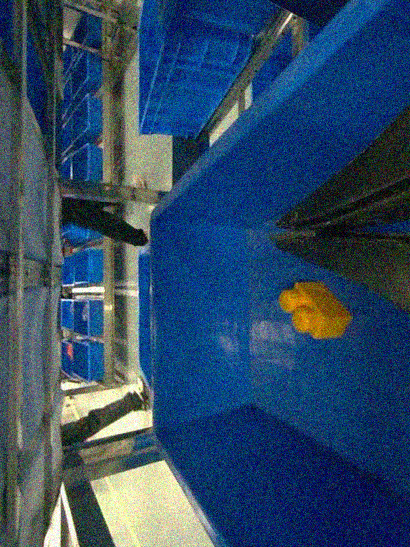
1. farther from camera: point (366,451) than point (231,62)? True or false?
false
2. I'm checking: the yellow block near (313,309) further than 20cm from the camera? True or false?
true
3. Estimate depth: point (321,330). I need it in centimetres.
36.8cm
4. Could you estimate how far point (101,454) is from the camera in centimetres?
82.1cm
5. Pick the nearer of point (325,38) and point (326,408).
point (325,38)
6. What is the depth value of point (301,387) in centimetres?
46.1cm
